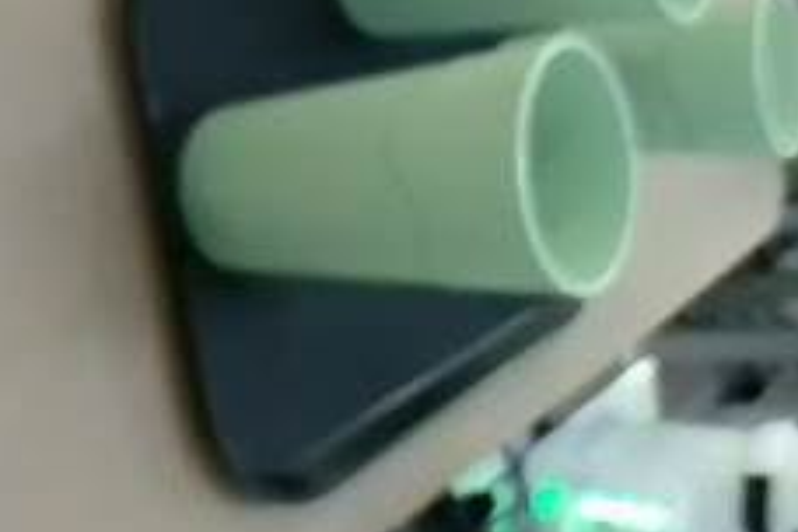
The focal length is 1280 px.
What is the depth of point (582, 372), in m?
0.750
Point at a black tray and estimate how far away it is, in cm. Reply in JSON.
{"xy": [306, 372], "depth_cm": 54.4}
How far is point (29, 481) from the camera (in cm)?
42.5
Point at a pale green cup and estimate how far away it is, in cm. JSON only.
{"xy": [484, 169], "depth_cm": 40.5}
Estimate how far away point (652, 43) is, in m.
0.622
